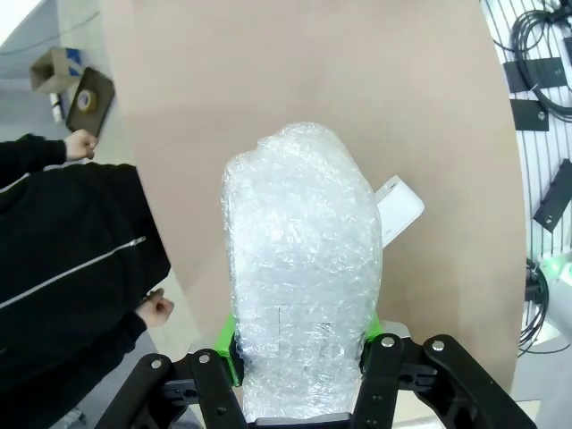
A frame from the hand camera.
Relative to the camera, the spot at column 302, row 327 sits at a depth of one hundred seven millimetres.
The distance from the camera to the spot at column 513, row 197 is four hundred four millimetres.
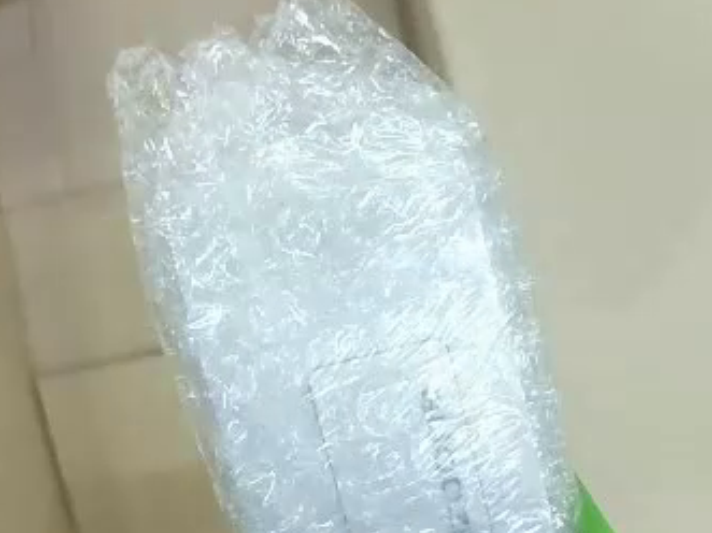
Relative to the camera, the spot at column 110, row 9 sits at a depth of four hundred two millimetres.
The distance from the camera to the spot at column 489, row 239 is one hundred six millimetres.
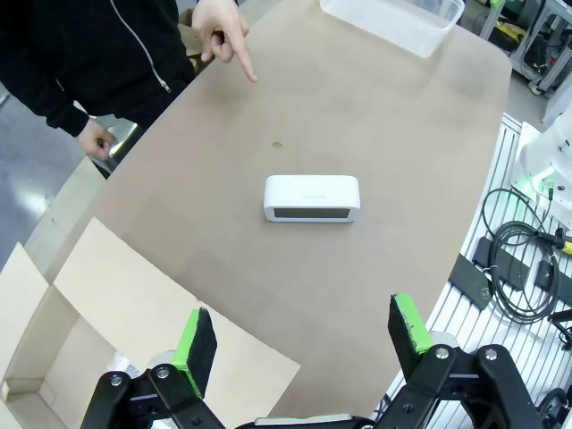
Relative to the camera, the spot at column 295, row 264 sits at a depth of four hundred eighty-two millimetres.
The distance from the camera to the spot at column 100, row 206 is five hundred thirty millimetres.
